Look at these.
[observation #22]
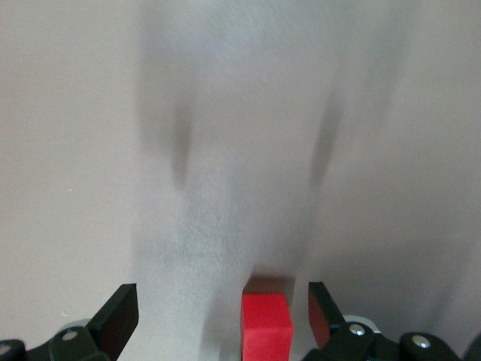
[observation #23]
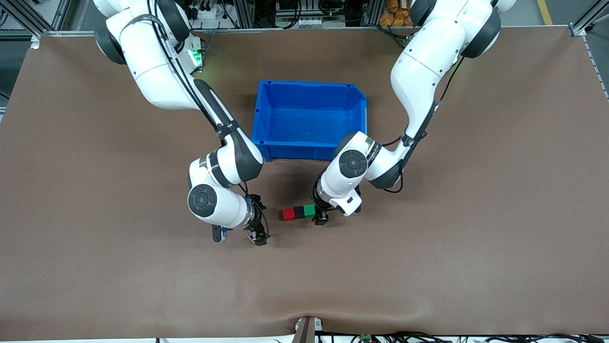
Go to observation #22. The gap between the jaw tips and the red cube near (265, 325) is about 5.6 cm.
